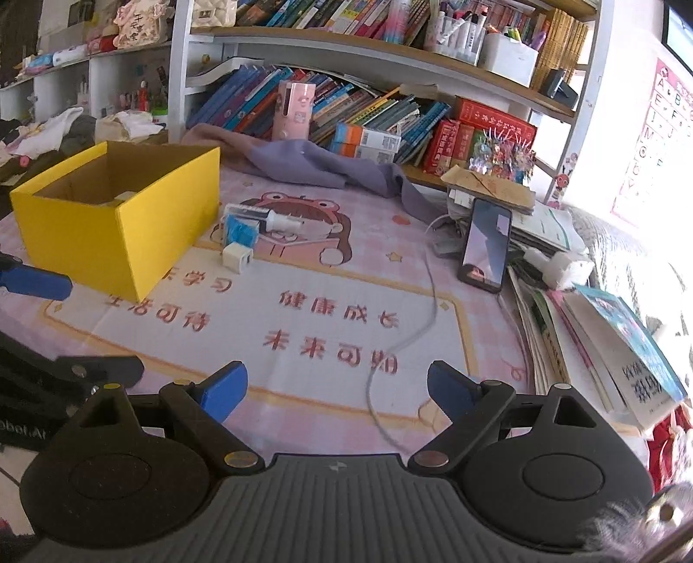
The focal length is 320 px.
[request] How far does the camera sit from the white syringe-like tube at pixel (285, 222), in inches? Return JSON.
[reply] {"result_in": 17.8}
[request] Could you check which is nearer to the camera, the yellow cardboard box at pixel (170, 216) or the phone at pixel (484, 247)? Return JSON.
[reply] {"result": "yellow cardboard box"}
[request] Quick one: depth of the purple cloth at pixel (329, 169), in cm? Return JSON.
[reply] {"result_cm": 62.1}
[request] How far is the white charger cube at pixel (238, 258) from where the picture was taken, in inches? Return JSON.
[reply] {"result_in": 14.3}
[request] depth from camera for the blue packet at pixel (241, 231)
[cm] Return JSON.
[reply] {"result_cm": 39.5}
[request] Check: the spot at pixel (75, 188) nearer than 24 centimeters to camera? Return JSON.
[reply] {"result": false}
